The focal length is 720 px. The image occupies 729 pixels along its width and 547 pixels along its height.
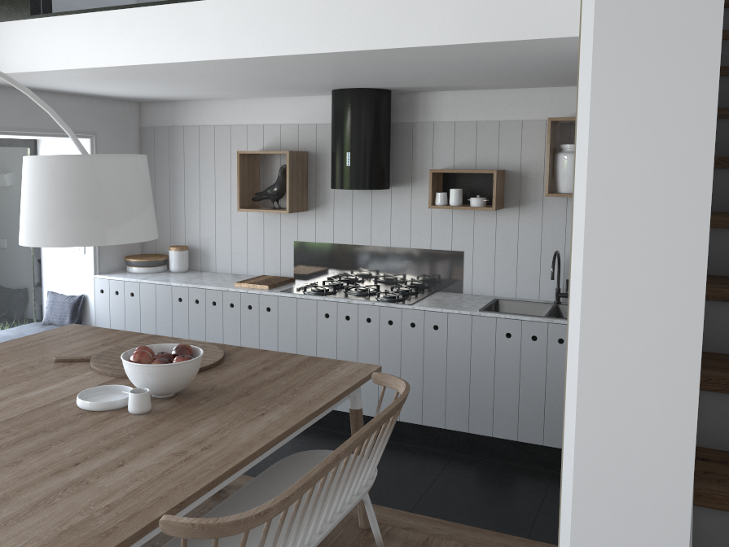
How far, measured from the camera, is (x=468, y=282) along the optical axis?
5.04m

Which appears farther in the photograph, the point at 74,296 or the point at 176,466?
the point at 74,296

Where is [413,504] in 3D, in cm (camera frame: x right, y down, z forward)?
(26, 122, 389)

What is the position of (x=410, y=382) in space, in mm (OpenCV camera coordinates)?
(300, 698, 4693)

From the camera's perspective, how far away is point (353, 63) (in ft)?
11.5

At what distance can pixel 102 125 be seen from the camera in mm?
5592

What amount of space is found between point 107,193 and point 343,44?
54.2 inches

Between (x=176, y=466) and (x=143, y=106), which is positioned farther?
(x=143, y=106)

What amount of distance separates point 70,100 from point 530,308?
3667 mm

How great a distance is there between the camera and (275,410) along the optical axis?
2675 millimetres

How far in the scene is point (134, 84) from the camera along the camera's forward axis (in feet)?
14.9

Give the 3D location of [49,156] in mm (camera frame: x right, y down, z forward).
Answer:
(-986, -365, 2201)

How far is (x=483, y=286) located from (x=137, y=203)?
3116 mm

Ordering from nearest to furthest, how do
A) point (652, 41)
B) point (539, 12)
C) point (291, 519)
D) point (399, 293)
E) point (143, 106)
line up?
point (652, 41)
point (291, 519)
point (539, 12)
point (399, 293)
point (143, 106)

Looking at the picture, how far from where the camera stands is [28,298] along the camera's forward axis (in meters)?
5.82

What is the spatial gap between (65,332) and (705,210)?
346cm

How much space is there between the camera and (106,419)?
255cm

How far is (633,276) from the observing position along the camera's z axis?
1125 mm

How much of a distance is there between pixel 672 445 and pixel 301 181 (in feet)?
14.5

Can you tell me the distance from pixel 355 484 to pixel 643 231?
174 centimetres

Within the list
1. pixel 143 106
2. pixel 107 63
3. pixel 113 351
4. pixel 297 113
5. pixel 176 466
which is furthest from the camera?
pixel 143 106

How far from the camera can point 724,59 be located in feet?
10.5

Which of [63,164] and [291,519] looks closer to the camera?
[291,519]
